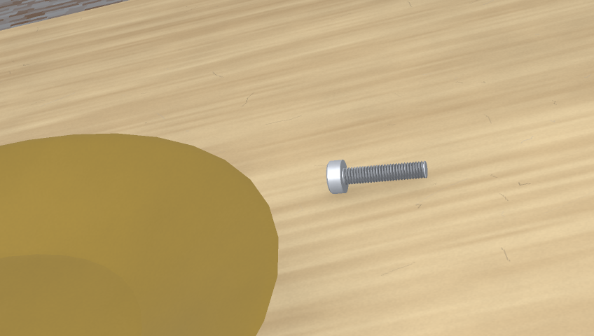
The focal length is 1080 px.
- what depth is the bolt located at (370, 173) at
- 0.303 m
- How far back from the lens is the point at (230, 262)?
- 0.262 m
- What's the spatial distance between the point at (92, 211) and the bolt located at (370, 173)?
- 0.080 m
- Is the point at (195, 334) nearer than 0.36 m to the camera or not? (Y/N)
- Y
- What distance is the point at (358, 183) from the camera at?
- 0.305 m
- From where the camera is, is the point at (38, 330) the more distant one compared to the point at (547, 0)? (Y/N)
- N
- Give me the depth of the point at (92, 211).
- 0.312 m
